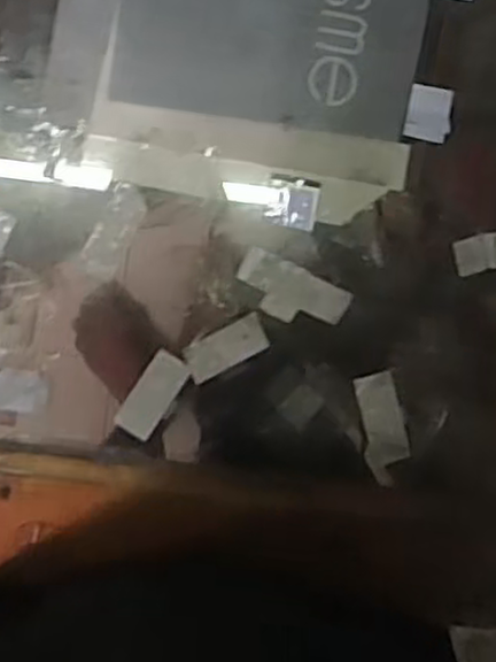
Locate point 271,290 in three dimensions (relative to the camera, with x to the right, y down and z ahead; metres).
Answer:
(0.016, -0.029, 0.552)

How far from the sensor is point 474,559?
614 millimetres

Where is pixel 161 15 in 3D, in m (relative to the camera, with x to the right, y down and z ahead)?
(-0.057, -0.204, 0.499)

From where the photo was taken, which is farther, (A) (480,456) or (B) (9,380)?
(A) (480,456)

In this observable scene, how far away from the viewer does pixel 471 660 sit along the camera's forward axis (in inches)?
26.08

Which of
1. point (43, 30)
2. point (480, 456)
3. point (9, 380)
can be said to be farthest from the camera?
point (480, 456)

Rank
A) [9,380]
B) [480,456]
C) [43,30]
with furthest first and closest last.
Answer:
[480,456] > [9,380] > [43,30]

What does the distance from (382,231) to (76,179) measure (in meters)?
0.209

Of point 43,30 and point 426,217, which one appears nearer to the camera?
point 43,30

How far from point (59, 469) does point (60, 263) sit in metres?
0.134

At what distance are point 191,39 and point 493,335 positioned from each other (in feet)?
0.964

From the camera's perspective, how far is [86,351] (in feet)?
1.797

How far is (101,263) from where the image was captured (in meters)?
0.535

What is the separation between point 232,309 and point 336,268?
0.249 ft

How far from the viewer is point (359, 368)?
57.2cm

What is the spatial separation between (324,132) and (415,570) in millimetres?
307

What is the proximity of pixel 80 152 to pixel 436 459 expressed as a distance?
0.325 m

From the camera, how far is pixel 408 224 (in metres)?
0.553

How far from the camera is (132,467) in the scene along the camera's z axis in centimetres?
56.4

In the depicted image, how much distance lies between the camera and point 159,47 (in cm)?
50.6

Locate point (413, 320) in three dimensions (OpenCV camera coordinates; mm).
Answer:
(116, -9, 573)

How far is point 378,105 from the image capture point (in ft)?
1.737

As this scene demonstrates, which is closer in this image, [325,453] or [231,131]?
[231,131]
